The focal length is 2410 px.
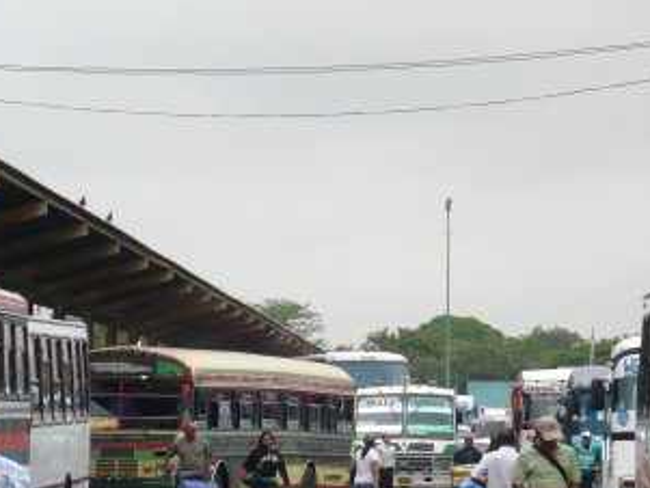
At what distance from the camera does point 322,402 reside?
165 feet

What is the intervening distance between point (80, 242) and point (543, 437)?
21.4m

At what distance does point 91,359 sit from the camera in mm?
42726

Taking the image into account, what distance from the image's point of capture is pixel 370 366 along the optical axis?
71.6 meters

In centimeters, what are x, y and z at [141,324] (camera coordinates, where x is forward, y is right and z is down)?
(6127, -467, 206)

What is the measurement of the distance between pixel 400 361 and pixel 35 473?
4198 cm

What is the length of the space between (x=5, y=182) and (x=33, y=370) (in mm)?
3499

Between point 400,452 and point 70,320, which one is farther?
point 400,452

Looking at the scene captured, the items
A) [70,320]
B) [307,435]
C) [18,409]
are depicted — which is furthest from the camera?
[307,435]

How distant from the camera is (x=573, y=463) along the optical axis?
21888 millimetres

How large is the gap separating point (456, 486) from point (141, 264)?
12.6 m

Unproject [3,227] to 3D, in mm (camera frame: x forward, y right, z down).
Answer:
(38167, -5086, -255)

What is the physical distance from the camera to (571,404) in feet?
122

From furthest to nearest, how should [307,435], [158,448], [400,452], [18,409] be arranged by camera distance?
[400,452], [307,435], [158,448], [18,409]

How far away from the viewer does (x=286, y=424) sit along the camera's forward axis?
47467 millimetres

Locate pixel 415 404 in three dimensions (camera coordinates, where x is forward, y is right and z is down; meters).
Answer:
(60.58, 2.28, 4.05)

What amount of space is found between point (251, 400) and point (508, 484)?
2122cm

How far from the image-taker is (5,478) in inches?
359

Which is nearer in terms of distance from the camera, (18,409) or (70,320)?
(18,409)

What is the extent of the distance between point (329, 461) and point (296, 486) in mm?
3050

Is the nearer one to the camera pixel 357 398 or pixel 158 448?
pixel 158 448

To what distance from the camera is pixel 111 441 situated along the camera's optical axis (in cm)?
4175

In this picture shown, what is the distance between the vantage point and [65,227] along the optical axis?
4038 cm
